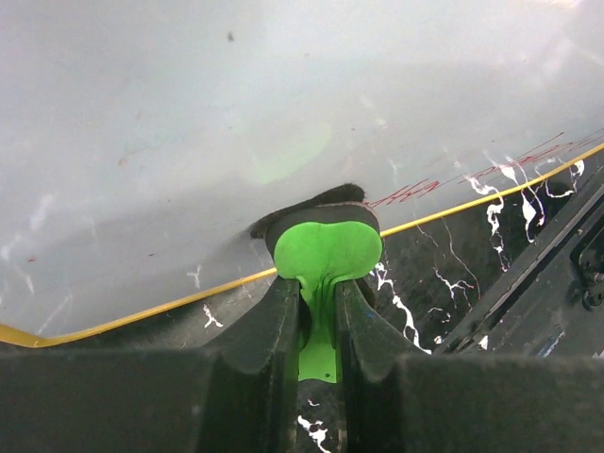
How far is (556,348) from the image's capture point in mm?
357

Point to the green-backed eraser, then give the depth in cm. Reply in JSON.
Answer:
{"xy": [325, 245], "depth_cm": 12.0}

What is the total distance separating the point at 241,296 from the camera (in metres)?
0.231

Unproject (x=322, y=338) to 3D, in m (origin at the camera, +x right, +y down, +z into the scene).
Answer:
(0.007, 0.035, 0.127)

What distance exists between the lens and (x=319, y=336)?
12.7cm

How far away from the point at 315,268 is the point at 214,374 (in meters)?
0.085

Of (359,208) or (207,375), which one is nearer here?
(207,375)

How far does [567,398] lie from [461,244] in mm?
289

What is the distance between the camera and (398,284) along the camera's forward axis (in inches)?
10.95

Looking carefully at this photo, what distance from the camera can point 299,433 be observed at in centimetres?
25.3

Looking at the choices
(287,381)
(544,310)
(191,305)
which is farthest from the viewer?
(544,310)

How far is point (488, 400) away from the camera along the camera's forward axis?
0.099 feet

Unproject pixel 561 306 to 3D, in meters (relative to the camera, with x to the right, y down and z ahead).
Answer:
(0.239, 0.074, 0.360)

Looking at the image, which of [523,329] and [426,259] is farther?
[523,329]

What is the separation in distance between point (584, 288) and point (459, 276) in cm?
16.6

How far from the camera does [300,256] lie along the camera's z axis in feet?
0.399

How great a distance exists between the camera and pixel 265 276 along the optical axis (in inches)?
9.30

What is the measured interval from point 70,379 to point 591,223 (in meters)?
0.447
